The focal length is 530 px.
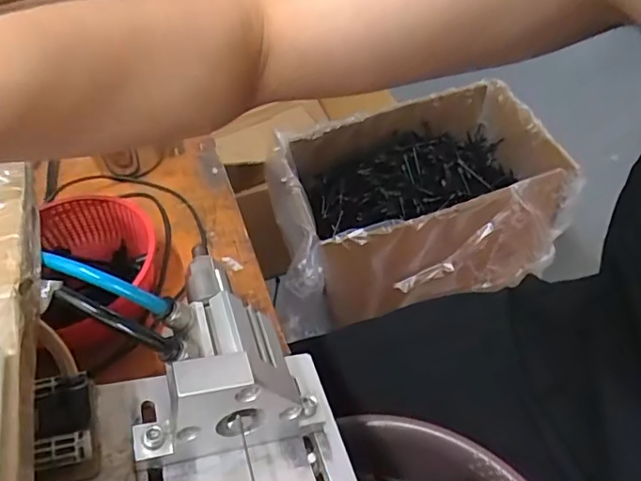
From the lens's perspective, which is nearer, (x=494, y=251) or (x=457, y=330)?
(x=457, y=330)

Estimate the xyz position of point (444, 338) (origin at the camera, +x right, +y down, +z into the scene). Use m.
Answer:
(0.129, 0.102, 0.548)

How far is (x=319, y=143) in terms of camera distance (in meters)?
0.998

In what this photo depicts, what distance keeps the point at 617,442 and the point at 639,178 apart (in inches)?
6.97

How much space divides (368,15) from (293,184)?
640 mm

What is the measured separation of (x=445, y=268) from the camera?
2.999 feet

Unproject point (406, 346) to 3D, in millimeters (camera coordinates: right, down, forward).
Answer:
(91, 112, 556)

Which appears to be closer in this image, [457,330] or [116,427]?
[116,427]

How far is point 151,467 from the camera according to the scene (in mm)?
287

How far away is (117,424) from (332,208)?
2.656ft

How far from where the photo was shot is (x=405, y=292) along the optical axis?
922mm

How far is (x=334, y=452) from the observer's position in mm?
313

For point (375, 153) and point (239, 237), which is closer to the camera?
point (239, 237)

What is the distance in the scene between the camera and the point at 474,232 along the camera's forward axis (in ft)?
2.885

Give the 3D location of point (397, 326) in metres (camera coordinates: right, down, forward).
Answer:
(0.083, 0.093, 0.570)

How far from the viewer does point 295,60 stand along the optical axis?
0.276 metres

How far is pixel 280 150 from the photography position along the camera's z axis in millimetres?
950

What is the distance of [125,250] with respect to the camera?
451 millimetres

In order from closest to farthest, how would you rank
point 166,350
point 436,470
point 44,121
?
point 44,121, point 166,350, point 436,470

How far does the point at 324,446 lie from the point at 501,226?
66.2 centimetres

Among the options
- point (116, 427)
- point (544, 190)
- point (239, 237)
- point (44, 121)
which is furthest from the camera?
point (544, 190)

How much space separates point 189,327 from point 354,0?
7.54 inches

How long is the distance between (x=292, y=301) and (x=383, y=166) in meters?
0.322
